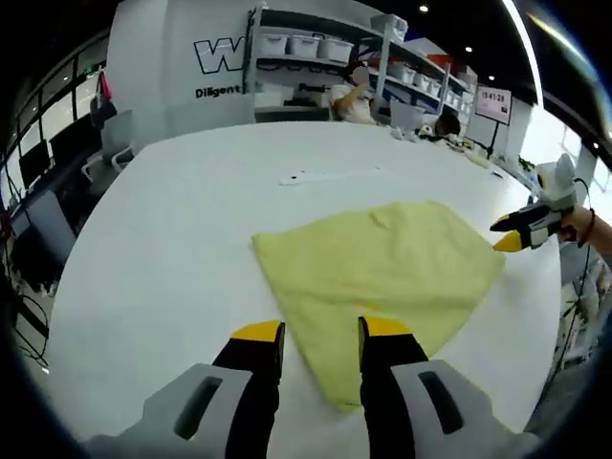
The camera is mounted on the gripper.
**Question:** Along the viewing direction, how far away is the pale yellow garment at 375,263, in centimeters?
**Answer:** around 22.9 centimeters

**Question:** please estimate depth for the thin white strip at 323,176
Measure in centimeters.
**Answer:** around 40.6 centimeters

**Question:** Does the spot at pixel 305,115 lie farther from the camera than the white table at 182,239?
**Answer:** yep

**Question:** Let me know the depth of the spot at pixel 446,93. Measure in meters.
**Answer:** around 2.328 meters

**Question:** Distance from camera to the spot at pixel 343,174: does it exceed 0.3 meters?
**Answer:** yep

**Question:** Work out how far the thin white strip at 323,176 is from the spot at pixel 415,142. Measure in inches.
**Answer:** around 30.4 inches

